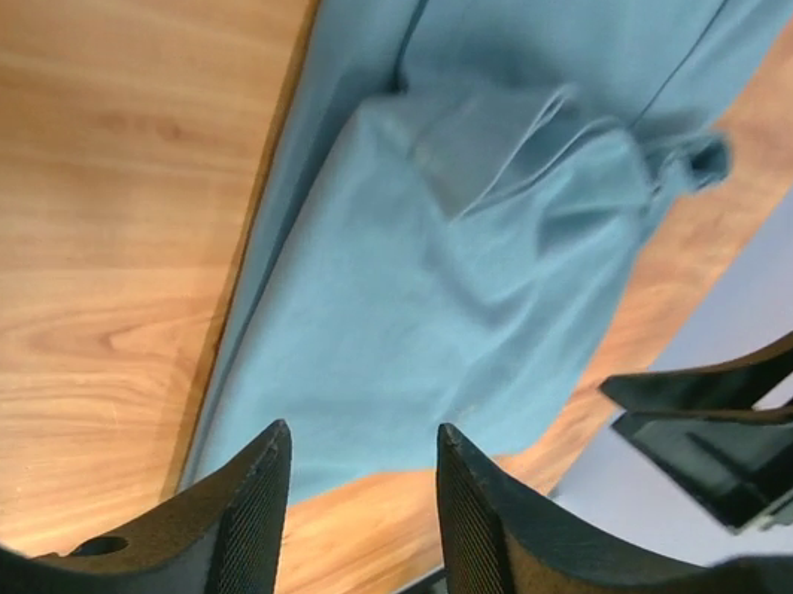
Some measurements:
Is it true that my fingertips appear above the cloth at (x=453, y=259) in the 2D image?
No.
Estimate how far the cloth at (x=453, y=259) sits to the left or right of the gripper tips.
Probably 35mm to the right.
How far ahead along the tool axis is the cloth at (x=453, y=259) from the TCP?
95mm in the pointing direction.
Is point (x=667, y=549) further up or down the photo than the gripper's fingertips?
Point (x=667, y=549) is further down in the photo.
